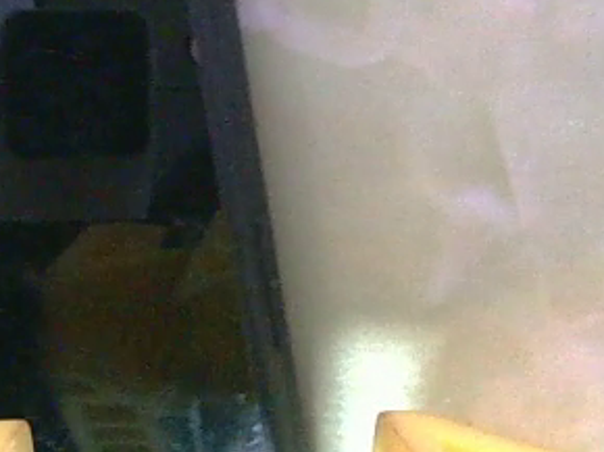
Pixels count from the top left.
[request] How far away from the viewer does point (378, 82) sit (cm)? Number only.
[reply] 9.7
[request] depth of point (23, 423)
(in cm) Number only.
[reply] 9.0
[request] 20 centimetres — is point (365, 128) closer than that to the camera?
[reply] Yes.
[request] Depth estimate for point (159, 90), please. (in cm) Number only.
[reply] 9.3
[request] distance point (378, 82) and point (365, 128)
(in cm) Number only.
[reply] 0.6
